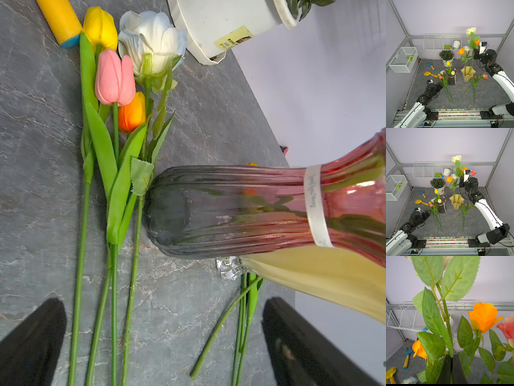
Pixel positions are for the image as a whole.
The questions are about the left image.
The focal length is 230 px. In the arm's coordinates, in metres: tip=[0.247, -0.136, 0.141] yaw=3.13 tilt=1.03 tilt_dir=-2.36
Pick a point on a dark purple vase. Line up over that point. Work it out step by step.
Dark purple vase: pixel (253, 210)
Going straight down, the gripper lands at: (38, 272)
Gap right in the picture ≈ 0.121 m
Gap up in the picture ≈ 0.044 m
Picture right, in the arm's axes = (cos(yaw), sin(yaw)) = (cos(3.13), sin(3.13)) = (-1.000, 0.012)
Picture up, in the arm's axes = (-sin(yaw), cos(yaw)) = (-0.012, -1.000)
Move = gap right · picture right + gap up · picture up = 0.121 · (-1.000, 0.012) + 0.044 · (-0.012, -1.000) = (-0.122, -0.043) m
New position = tip + move = (0.247, -0.136) + (-0.122, -0.043) = (0.125, -0.179) m
Length of the move = √((-0.122)² + (-0.043)²) = 0.129 m
Lined up before moving (within 0.02 m)? 0.129 ≥ 0.02, so no
